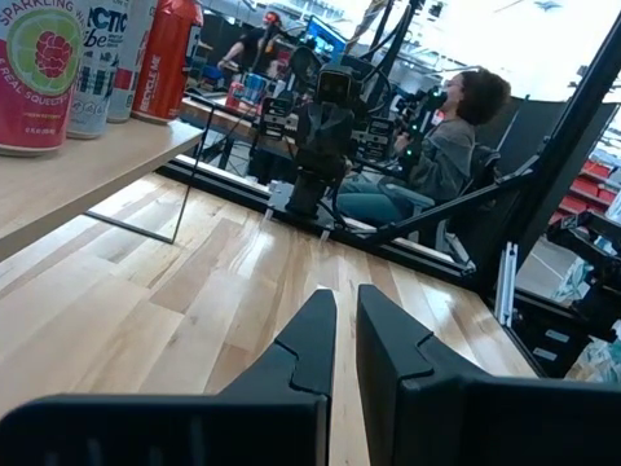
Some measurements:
Query: Report the depth value at the point at [69, 249].
Options: 132 centimeters | 43 centimeters | 75 centimeters
Result: 43 centimeters
Query: How far is the point at [344, 386] from me, looking through this camera?
Options: 59 centimeters | 40 centimeters
Result: 40 centimeters
Query: How far apart are the point at [20, 359] and the point at [344, 386] in real space, point to point?
Options: 46 centimeters | 80 centimeters | 27 centimeters
Result: 27 centimeters
Query: For this image, determine the depth of the point at [120, 262].
Options: 24 centimeters | 149 centimeters | 81 centimeters | 44 centimeters
Result: 44 centimeters
Query: Find the depth of the point at [20, 359].
Options: 29 centimeters | 61 centimeters | 281 centimeters | 131 centimeters
Result: 29 centimeters
Query: how far is the point at [559, 65] from the point at [293, 285] in real life
Options: 115 centimeters | 240 centimeters | 497 centimeters
Result: 497 centimeters
Query: How far does the camera sit from the point at [427, 348]?
Options: 4 centimeters | 7 centimeters
Result: 7 centimeters
